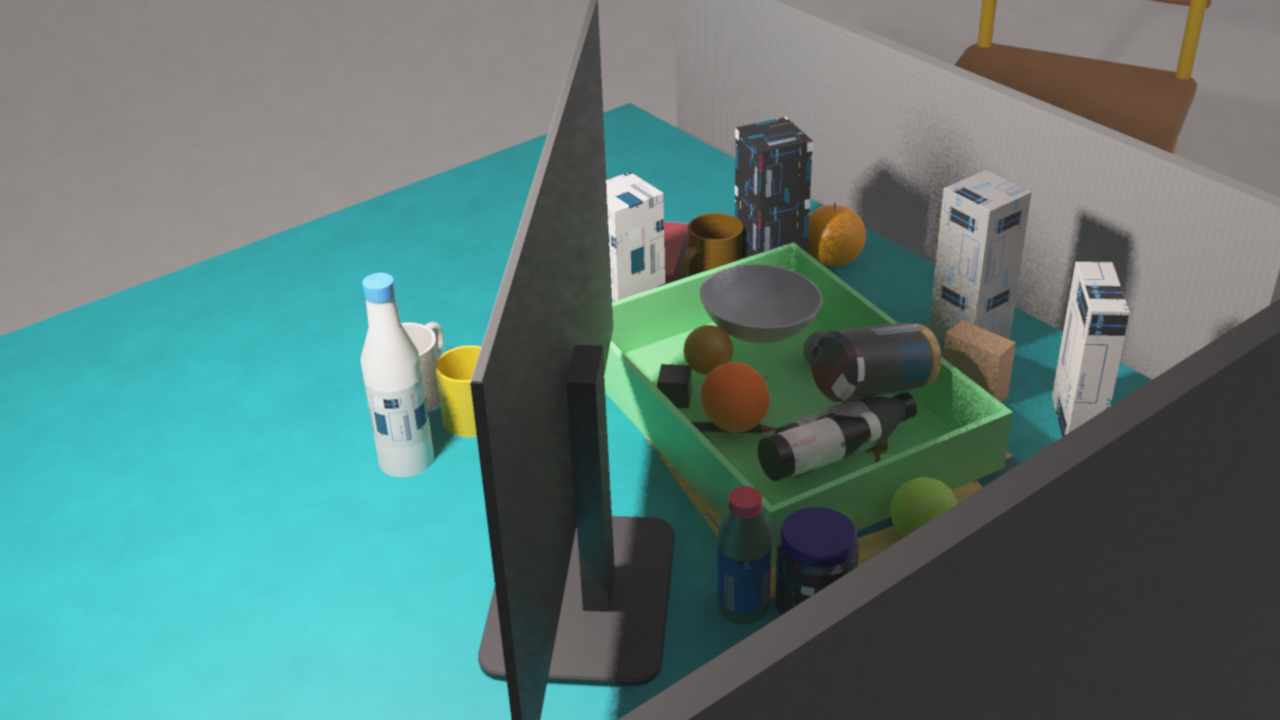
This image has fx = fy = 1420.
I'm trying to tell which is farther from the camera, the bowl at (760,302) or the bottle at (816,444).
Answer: the bowl
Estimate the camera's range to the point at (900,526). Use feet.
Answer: 4.6 ft
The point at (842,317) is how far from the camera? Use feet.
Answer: 5.6 ft
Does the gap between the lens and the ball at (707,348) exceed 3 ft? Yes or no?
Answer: yes
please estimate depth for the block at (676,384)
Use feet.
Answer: 5.2 ft
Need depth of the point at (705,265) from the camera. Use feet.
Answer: 5.9 ft
